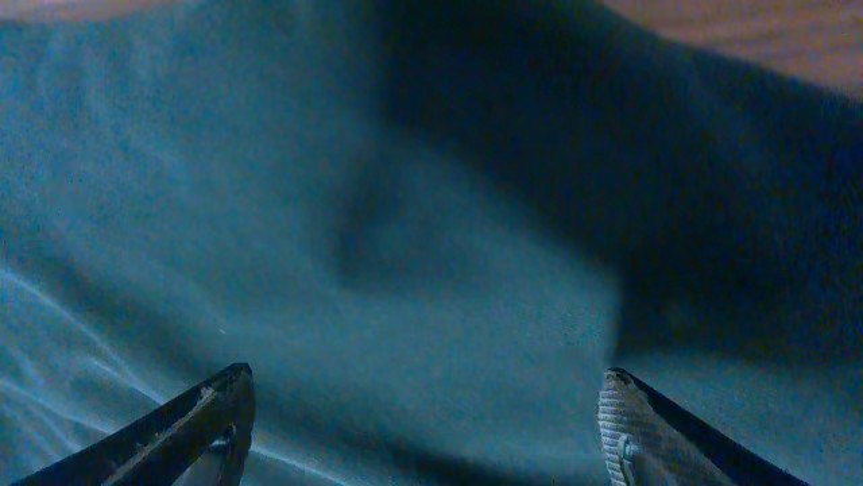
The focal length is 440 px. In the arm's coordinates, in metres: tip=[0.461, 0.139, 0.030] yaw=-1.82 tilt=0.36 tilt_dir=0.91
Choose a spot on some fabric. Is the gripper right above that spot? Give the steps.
Fabric: pixel (411, 311)
Where the gripper would land: (461, 338)
Error right in the image: about -0.014 m
Error up in the image: about 0.007 m
Image right, in the arm's axes = (cos(yaw), sin(yaw)) = (cos(-1.82), sin(-1.82)) = (-0.247, -0.969)
Image up, in the arm's axes = (-sin(yaw), cos(yaw)) = (0.969, -0.247)
Move = error right * image right + error up * image up = -0.014 * (-0.247, -0.969) + 0.007 * (0.969, -0.247) = (0.010, 0.012) m
New position = tip + move = (0.461, 0.139) + (0.010, 0.012) = (0.471, 0.151) m
Distance to move = sqrt(0.010^2 + 0.012^2) = 0.016 m
Lined up (within 0.02 m)? 0.016 < 0.02, so yes
